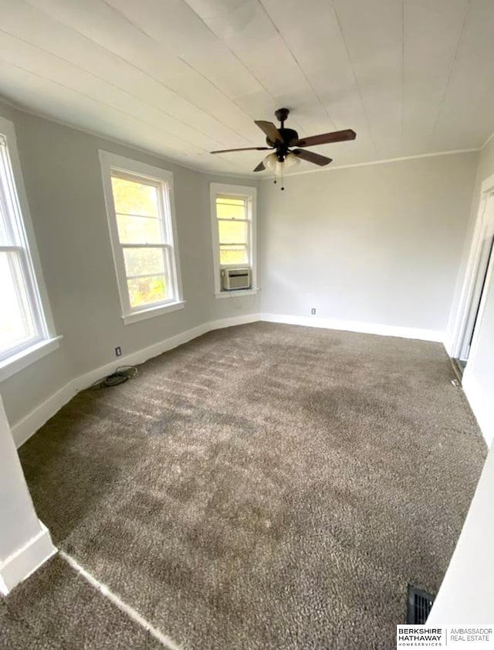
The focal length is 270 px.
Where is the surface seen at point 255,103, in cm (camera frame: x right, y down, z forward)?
(7, -172, 212)

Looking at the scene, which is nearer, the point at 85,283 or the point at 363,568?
the point at 363,568

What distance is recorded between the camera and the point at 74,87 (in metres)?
1.85

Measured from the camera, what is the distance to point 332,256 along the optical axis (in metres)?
4.34

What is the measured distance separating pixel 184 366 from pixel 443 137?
380cm

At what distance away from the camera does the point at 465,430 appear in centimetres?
212

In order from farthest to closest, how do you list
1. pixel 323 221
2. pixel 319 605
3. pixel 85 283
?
pixel 323 221 → pixel 85 283 → pixel 319 605

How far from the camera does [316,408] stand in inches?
95.2

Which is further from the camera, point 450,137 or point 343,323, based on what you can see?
point 343,323

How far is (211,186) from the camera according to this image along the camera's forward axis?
4.12 meters

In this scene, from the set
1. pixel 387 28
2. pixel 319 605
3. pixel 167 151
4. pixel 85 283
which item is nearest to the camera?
pixel 319 605

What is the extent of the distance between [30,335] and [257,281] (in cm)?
340

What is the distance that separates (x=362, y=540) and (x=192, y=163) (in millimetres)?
4163

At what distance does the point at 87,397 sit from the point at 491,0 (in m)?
3.63

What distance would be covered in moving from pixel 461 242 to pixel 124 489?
452 centimetres

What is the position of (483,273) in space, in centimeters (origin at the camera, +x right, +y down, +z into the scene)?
(264, -58, 304)

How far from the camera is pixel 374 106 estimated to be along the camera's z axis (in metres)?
2.18

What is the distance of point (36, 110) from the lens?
83.9 inches

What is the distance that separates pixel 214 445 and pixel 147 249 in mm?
2510

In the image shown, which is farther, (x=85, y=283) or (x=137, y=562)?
(x=85, y=283)

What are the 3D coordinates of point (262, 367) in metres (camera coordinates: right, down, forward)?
(0.18, 0.50, 3.23)

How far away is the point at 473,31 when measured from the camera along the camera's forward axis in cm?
138

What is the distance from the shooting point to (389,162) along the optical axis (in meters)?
3.69
